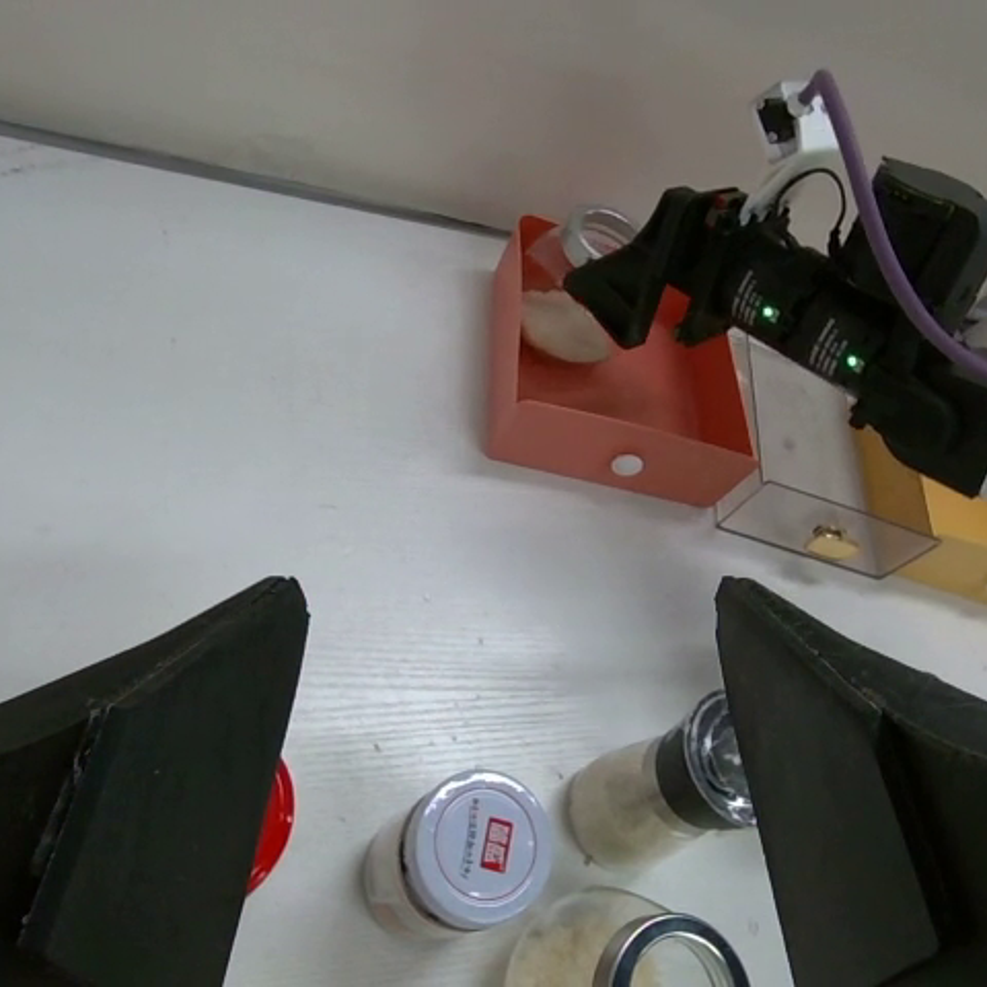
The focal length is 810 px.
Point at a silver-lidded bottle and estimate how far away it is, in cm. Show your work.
Location: (650, 796)
Edges: (641, 743), (679, 847)
Apparent size = sqrt((679 - 641)^2 + (847 - 743)^2) = 111 px
True size: about 5.3 cm
Distance from the camera = focal length * true size / apparent size = 810 * 5.3 / 111 = 38.7 cm
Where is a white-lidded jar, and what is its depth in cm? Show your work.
Location: (459, 864)
Edges: (419, 802), (500, 924)
Apparent size = sqrt((500 - 419)^2 + (924 - 802)^2) = 146 px
True size: about 5.7 cm
Distance from the camera = focal length * true size / apparent size = 810 * 5.7 / 146 = 31.6 cm
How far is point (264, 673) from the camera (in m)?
0.126
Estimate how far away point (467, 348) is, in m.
0.598
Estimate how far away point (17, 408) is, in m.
0.438
